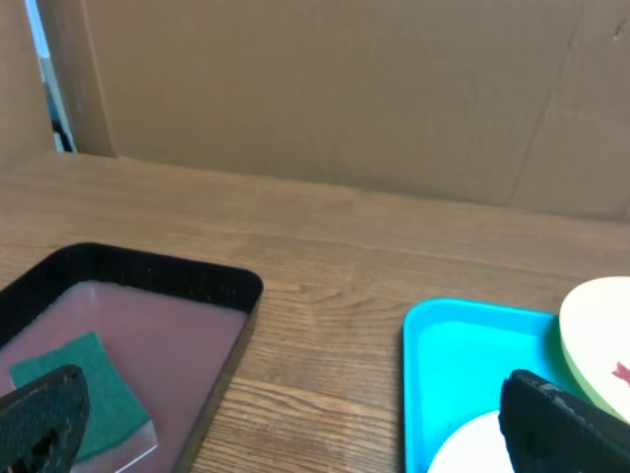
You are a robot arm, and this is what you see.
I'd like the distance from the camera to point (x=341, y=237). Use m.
0.496 m from the camera.
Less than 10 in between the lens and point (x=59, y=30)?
no
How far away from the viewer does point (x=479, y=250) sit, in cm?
Roughly 48.9 cm.
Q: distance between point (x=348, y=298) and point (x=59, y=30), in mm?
About 579 mm apart.
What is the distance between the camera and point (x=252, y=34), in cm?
55.3 cm.
